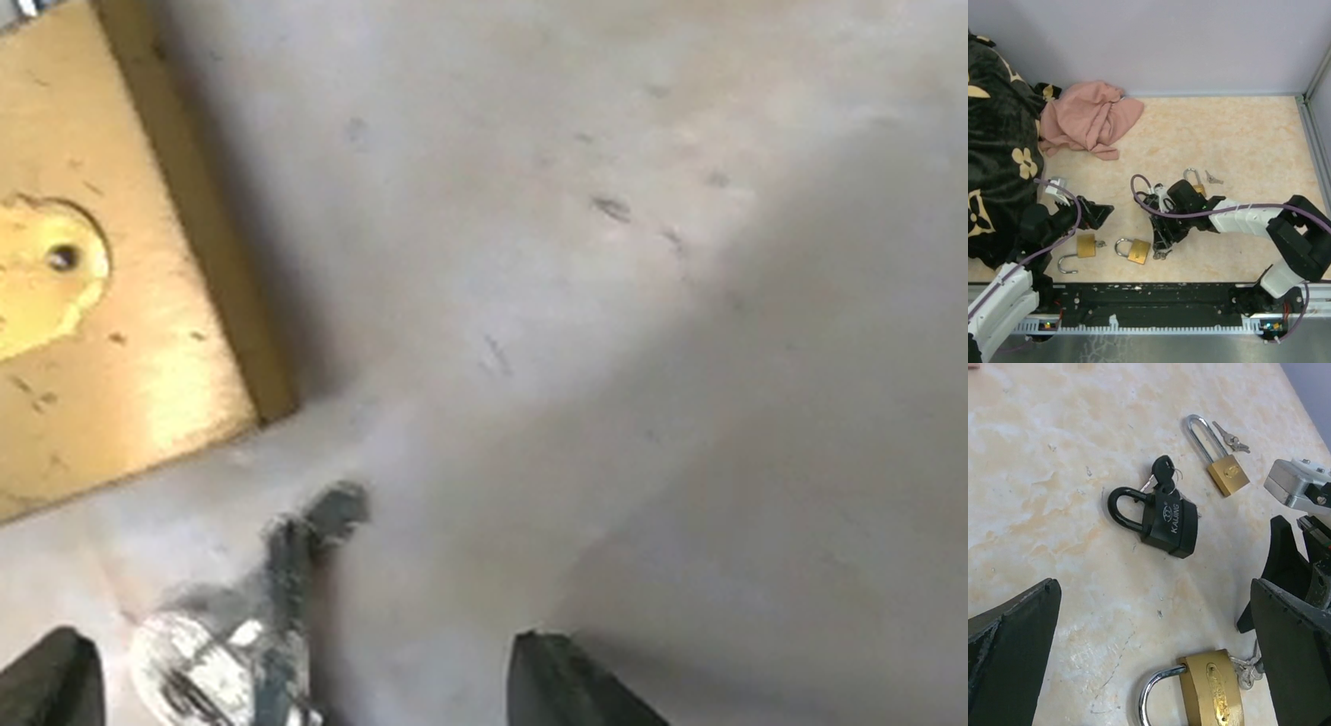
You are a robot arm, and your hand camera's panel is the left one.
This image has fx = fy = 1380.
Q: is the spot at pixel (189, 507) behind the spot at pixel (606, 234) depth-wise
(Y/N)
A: Y
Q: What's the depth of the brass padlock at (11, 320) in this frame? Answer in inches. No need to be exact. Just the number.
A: 6
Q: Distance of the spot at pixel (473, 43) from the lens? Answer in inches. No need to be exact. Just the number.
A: 5
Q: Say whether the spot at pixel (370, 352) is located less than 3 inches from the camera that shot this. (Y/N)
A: N
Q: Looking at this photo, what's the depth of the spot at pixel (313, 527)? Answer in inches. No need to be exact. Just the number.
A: 6
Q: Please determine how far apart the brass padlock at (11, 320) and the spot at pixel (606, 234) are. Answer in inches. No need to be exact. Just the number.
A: 3
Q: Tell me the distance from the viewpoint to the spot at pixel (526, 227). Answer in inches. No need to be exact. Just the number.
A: 6
